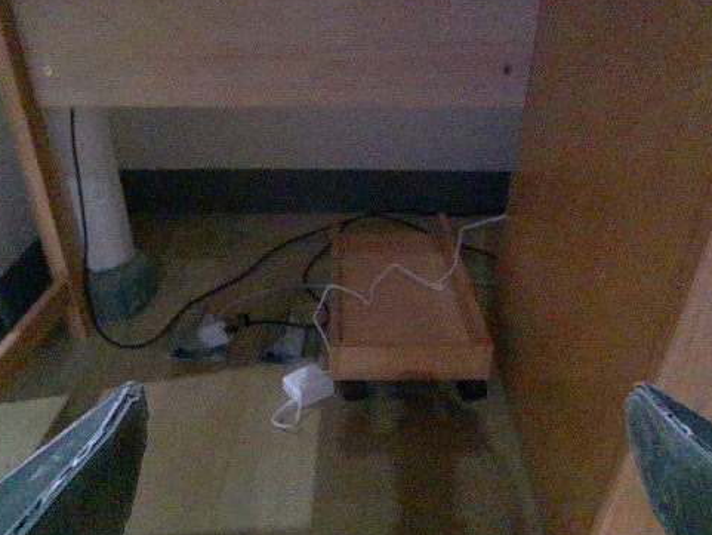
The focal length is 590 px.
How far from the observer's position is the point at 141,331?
1144 mm

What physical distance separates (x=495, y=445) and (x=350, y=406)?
231 mm

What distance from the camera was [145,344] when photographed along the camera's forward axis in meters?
1.094

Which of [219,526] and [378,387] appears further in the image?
[378,387]

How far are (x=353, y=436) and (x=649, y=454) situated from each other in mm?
833

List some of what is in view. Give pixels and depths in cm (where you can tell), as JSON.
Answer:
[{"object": "white adapter", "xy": [305, 387], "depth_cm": 95.8}, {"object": "wheeled wooden stand", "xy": [406, 304]}]

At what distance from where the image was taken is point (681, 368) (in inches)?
18.24

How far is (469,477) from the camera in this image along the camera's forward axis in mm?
832

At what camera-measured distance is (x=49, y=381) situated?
101.1cm

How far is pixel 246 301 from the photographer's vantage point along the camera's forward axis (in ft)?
4.033

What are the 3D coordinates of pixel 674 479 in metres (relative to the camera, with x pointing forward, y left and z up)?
(0.090, -0.048, -0.032)

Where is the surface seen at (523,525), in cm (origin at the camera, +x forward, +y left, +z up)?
(76.5, -21.6, -33.4)

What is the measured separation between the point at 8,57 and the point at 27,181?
198mm

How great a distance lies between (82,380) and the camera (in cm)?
101.5

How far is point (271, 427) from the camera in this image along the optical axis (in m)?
0.916

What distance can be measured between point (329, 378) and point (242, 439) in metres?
0.174

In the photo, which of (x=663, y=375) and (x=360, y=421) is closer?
(x=663, y=375)

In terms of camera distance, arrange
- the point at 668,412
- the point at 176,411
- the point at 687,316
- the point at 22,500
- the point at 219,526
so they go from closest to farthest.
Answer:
the point at 22,500, the point at 668,412, the point at 687,316, the point at 219,526, the point at 176,411
